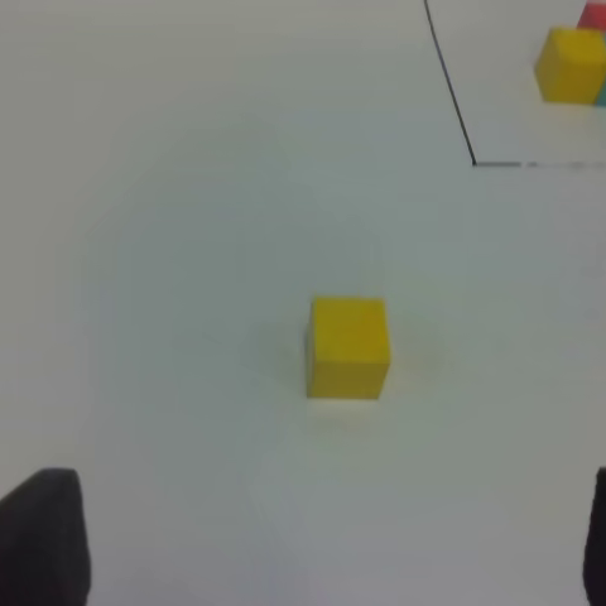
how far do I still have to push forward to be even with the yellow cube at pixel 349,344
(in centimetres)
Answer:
Approx. 23.6cm.
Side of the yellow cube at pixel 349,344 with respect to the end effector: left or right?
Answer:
I'm going with right.
